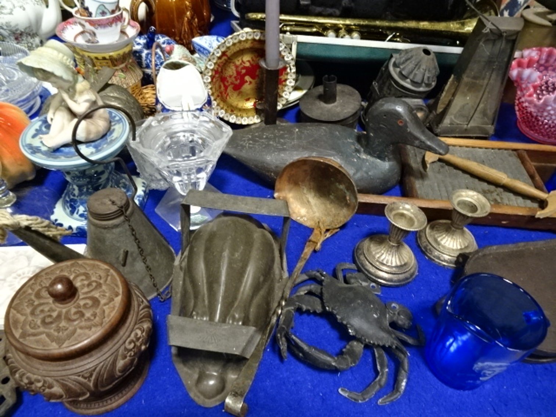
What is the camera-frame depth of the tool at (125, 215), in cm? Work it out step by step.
Edge pixels: (73, 125), (169, 296)
Physical size across the view ≈ 19.8 cm
Size in pixels = √((169 − 73)² + (296 − 125)²) = 196 px
Focal length ≈ 390 px
Depth = focal length × physical size ÷ size in pixels = 390 × 19.8 ÷ 196 = 39.4 cm
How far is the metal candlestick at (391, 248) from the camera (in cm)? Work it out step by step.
Edge pixels: (390, 202), (390, 286)
Physical size across the view ≈ 10.1 cm
Size in pixels = 286 − 202 = 84 px
Depth = focal length × physical size ÷ size in pixels = 390 × 10.1 ÷ 84 = 46.9 cm
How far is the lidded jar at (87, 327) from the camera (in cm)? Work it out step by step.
Edge pixels: (80, 258), (80, 414)
Physical size across the view ≈ 13.0 cm
Size in pixels = 414 − 258 = 156 px
Depth = focal length × physical size ÷ size in pixels = 390 × 13.0 ÷ 156 = 32.5 cm
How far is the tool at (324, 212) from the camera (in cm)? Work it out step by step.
Edge pixels: (349, 174), (224, 405)
Physical size across the view ≈ 29.5 cm
Size in pixels = √((349 − 224)² + (405 − 174)²) = 263 px
Depth = focal length × physical size ÷ size in pixels = 390 × 29.5 ÷ 263 = 43.7 cm
